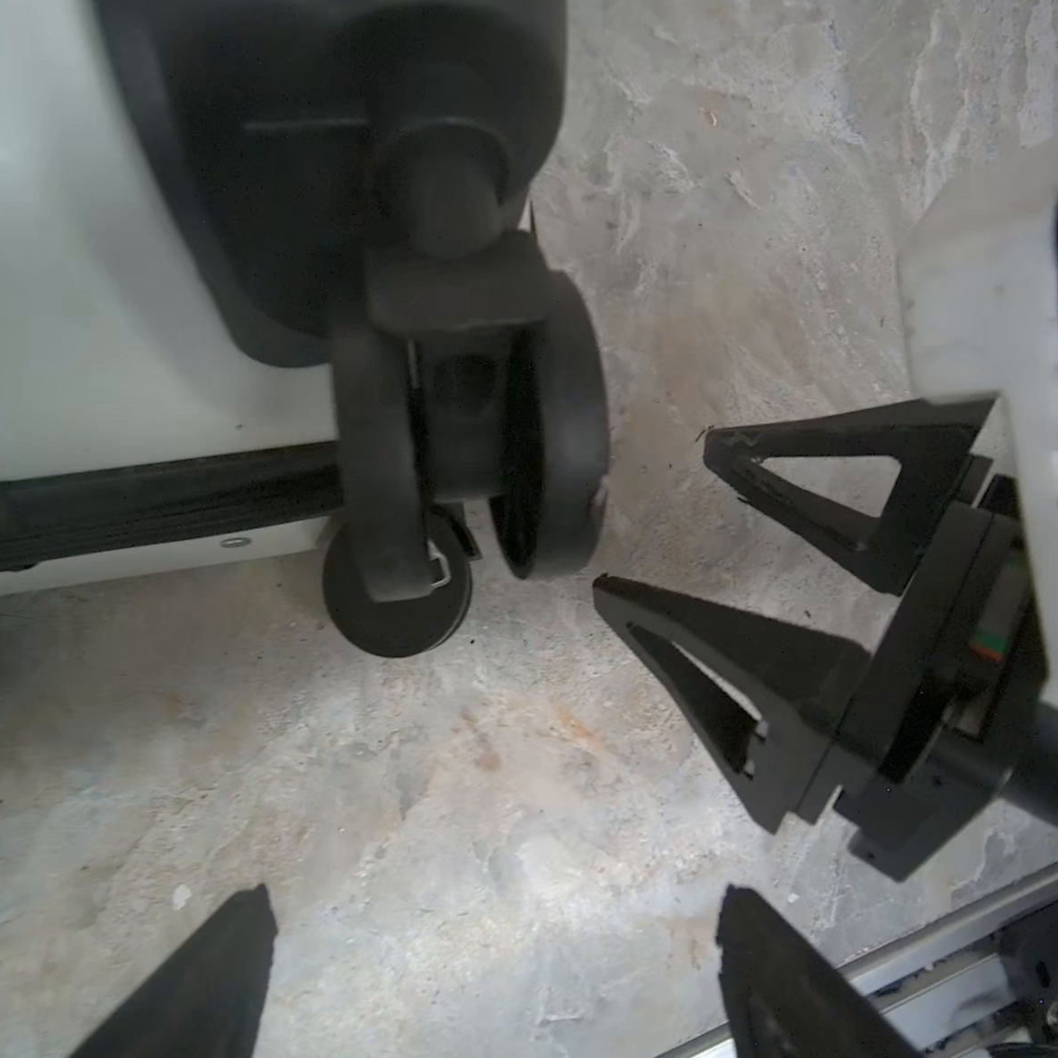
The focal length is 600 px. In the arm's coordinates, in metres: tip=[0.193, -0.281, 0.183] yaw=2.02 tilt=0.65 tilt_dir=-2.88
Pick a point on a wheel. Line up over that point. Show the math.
Wheel: at (399, 627)
Spot straight below the gripper: (432, 764)
Gap right in the picture ≈ -0.016 m
Gap up in the picture ≈ 0.055 m
Picture right, in the arm's axes = (cos(yaw), sin(yaw)) = (cos(2.02), sin(2.02)) = (-0.434, 0.901)
Picture up, in the arm's axes = (-sin(yaw), cos(yaw)) = (-0.901, -0.434)
Move = gap right × picture right + gap up × picture up = -0.016 × (-0.434, 0.901) + 0.055 × (-0.901, -0.434) = (-0.043, -0.038) m
New position = tip + move = (0.193, -0.281) + (-0.043, -0.038) = (0.150, -0.319) m
Length of the move = √((-0.043)² + (-0.038)²) = 0.057 m
Lined up before moving (within 0.02 m)? 0.057 ≥ 0.02, so no
